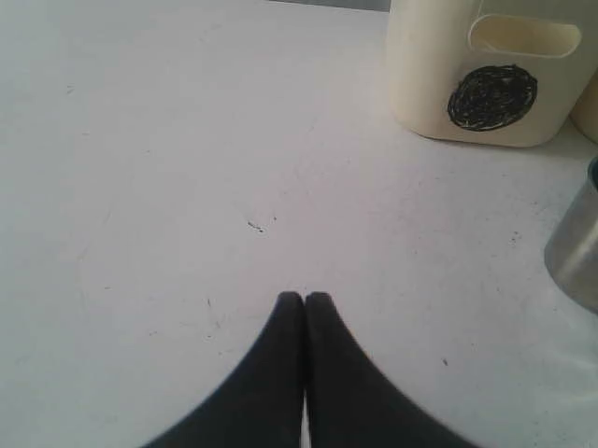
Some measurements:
Depth-wise, the point at [486, 76] or the point at [515, 336]: which comes first?

The point at [515, 336].

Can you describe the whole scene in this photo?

A mostly bare, pale surface with a few small dark marks and specks fills most of the view. At the top right stands a cream-coloured object with a recessed opening and a dark oval patch, and a silvery metal object is partly visible at the right edge. A dark, pointed gripper reaches in from the bottom.

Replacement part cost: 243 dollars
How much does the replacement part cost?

243 dollars

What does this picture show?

It shows a dark gripper over a pale, lightly marked surface, with a cream-coloured object and a silvery metal object towards the right.

What distance is the point at [391, 432] from the camera at? Don't use digits.

Six centimetres.

Determine whether the point at [348, 408] is positioned farther from the camera than the point at [76, 77]. (Y/N)

N.

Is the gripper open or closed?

It looks closed.

